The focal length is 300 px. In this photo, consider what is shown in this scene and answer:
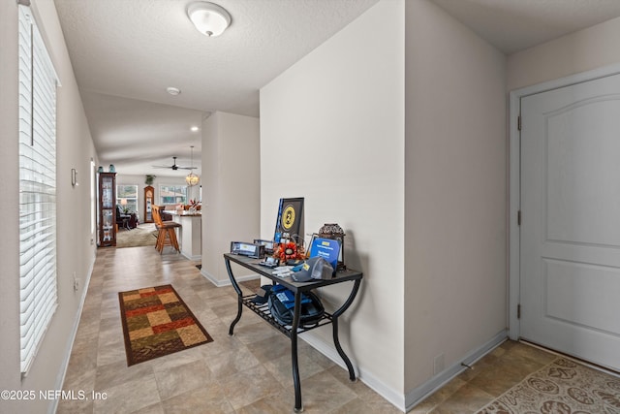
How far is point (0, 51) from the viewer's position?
971 mm

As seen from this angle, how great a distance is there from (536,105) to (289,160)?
6.95 ft

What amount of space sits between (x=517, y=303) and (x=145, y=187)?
1566cm

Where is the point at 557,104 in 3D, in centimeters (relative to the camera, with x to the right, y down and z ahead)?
(194, -80, 233)

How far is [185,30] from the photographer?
219 cm

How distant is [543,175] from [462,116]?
942 mm

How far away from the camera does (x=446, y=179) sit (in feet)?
6.55

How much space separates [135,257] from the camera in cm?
639

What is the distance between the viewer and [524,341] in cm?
254

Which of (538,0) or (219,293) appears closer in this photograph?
(538,0)

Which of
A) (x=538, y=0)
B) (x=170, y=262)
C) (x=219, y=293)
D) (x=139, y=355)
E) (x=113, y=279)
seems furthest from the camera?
(x=170, y=262)

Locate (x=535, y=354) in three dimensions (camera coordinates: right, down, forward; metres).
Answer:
(1.78, 1.16, 2.35)

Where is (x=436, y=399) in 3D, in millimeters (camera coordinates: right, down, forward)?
(777, 1184, 1827)

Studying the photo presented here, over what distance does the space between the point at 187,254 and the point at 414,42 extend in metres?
5.89

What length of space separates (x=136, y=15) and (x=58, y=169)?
1204 mm

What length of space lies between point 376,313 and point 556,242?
1645 millimetres

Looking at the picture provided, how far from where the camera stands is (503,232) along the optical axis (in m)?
2.55

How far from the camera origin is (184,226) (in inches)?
255

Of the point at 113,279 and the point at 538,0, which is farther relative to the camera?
the point at 113,279

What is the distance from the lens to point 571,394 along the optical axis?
1.88 m

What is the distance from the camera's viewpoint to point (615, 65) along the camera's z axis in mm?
2045

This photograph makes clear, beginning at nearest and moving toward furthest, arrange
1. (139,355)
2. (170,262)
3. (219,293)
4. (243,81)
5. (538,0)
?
(538,0)
(139,355)
(243,81)
(219,293)
(170,262)

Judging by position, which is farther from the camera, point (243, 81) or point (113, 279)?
point (113, 279)
